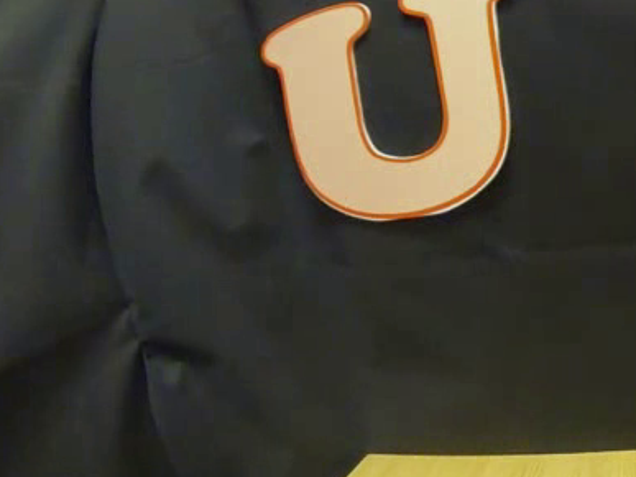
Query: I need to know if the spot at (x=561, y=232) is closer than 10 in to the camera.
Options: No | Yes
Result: No
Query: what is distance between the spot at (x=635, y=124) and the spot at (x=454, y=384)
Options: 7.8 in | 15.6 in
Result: 15.6 in
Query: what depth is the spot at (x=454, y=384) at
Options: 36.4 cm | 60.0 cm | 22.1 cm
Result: 60.0 cm
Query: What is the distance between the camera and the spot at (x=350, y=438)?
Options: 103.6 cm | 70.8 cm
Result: 70.8 cm
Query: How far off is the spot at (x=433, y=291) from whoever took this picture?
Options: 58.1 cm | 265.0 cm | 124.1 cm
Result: 58.1 cm
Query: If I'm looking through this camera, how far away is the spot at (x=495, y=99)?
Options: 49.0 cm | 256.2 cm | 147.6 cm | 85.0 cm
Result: 49.0 cm
